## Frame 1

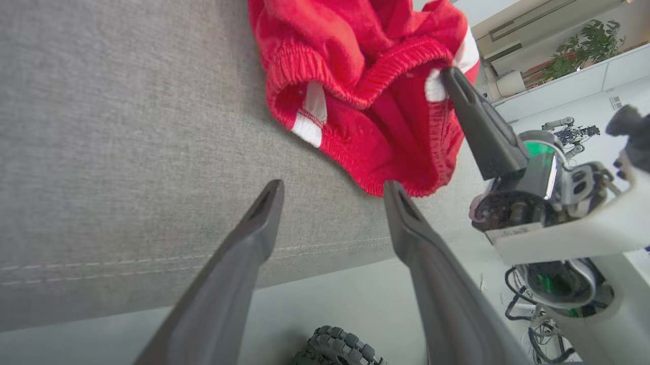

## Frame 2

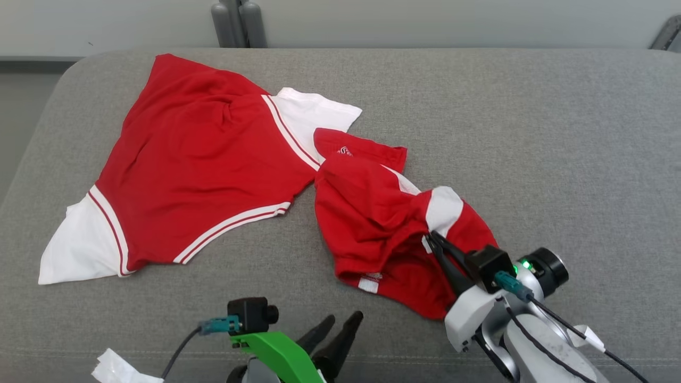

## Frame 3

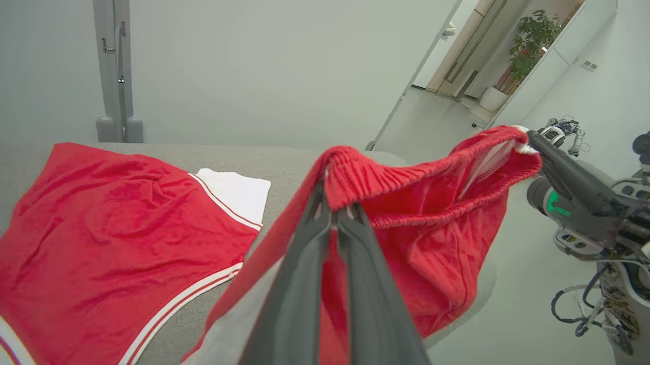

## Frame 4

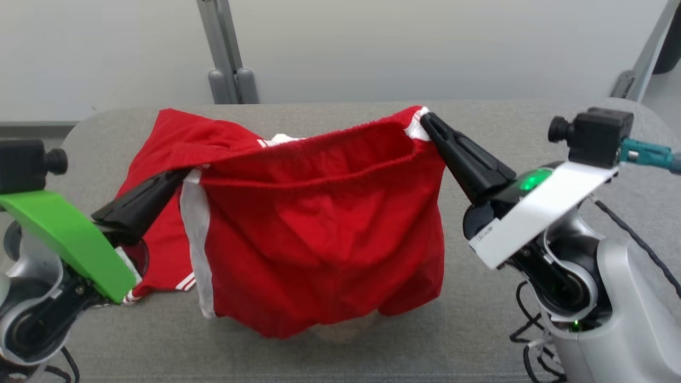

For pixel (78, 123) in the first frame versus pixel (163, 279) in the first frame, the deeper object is pixel (163, 279) in the first frame.
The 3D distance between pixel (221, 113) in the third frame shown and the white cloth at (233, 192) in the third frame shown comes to 0.417 m.
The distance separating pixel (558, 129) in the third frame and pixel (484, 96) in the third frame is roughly 1.670 m.
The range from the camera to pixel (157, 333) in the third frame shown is 0.258 m.
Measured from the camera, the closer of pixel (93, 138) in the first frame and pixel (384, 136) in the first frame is pixel (93, 138) in the first frame.
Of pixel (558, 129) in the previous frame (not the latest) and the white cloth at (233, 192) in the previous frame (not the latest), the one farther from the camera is pixel (558, 129) in the previous frame (not the latest).
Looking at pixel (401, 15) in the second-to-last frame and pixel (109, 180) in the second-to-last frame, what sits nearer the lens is pixel (109, 180) in the second-to-last frame.
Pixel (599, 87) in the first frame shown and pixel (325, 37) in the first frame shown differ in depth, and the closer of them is pixel (325, 37) in the first frame shown.
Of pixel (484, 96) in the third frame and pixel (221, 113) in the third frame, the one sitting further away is pixel (484, 96) in the third frame.
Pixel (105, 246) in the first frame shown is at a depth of 0.102 m.
